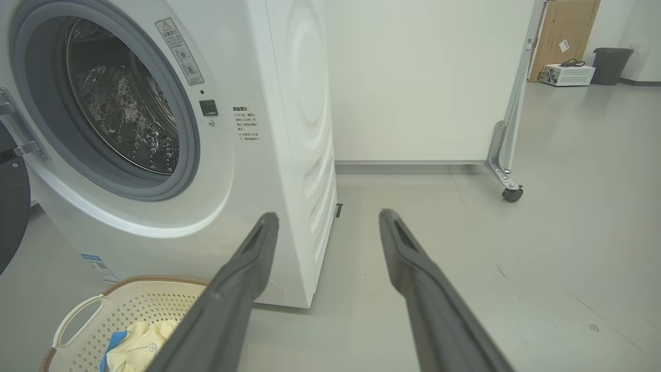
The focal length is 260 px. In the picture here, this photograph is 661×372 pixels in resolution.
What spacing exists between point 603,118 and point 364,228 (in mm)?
1738

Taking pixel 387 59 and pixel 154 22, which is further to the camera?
pixel 387 59

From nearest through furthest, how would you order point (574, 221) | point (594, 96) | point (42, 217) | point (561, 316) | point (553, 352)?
point (553, 352) → point (561, 316) → point (574, 221) → point (42, 217) → point (594, 96)

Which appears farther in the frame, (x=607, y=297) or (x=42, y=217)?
(x=42, y=217)

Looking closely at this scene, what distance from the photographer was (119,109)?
20.64 inches

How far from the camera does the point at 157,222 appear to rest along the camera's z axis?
0.515 m

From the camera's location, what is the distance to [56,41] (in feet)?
1.276

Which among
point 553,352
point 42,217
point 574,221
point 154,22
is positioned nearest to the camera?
point 154,22

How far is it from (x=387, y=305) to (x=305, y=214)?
0.958ft

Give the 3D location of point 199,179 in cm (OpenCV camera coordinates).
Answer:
(-22.2, -1.2, 43.5)

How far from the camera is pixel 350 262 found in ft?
2.309

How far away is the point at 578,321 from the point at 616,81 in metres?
2.921

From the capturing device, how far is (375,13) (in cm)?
78.7

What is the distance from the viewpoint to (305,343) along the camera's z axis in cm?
53.0

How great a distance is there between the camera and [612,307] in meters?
0.525

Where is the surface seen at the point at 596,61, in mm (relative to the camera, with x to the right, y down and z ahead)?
(2388, -1120, 2192)

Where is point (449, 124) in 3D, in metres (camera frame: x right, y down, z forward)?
(0.433, -0.226, 0.941)

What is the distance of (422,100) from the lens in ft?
2.976

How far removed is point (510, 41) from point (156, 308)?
1.209 metres

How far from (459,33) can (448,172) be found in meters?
0.513

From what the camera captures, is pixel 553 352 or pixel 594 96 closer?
pixel 553 352

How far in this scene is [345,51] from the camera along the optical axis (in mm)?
851

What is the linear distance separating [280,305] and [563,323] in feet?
1.956
